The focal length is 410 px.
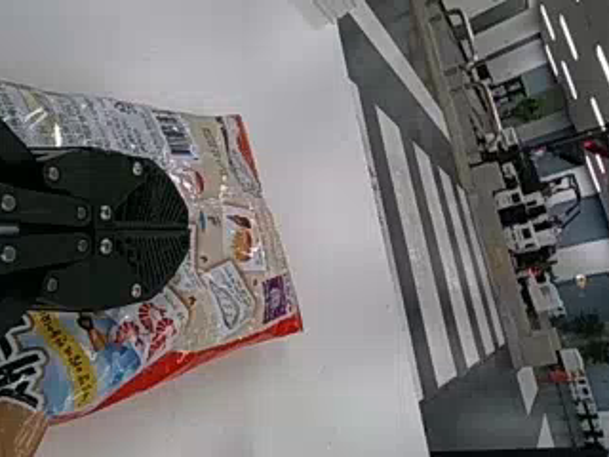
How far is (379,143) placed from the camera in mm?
3238

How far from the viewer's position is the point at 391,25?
4907 mm

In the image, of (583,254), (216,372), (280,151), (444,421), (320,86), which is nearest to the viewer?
(216,372)

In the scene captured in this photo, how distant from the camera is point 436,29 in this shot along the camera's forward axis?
26.120ft

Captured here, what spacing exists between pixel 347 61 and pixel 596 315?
1328.0cm

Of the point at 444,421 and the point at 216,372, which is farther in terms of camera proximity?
the point at 444,421

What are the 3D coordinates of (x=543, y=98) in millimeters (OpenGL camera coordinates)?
(7688, 4204, -12985)

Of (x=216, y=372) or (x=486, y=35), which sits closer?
(x=216, y=372)

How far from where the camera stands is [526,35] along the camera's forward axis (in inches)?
498.30

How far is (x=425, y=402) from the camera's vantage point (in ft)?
8.51

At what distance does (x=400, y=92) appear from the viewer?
14.375 feet

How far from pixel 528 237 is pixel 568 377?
4.69 metres

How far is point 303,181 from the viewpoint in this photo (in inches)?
17.37

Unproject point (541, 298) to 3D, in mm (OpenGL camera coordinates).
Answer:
(4618, -1357, -7891)

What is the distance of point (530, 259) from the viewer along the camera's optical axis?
29.600 ft

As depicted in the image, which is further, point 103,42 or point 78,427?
point 103,42

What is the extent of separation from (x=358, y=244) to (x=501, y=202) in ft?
29.27

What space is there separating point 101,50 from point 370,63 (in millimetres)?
3730

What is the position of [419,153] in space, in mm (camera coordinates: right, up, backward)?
(1227, 802, -4367)

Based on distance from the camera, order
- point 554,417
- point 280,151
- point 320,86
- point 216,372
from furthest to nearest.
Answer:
point 554,417, point 320,86, point 280,151, point 216,372

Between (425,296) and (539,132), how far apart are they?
12487mm

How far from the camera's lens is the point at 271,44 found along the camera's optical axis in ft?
1.53

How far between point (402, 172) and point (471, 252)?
7.496ft
